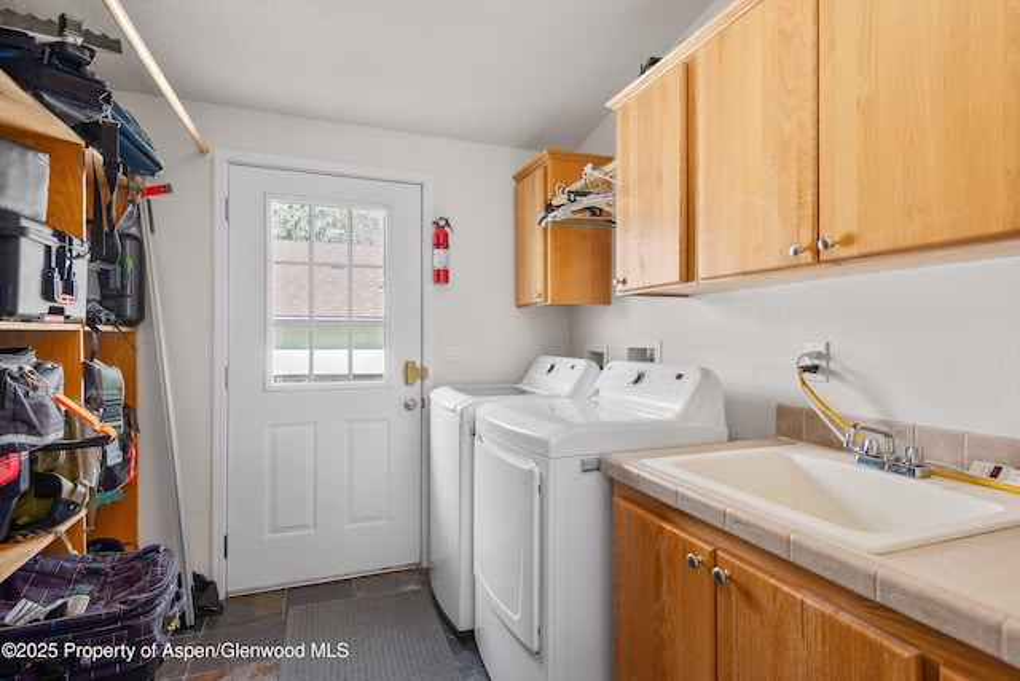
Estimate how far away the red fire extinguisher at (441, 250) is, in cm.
274.4
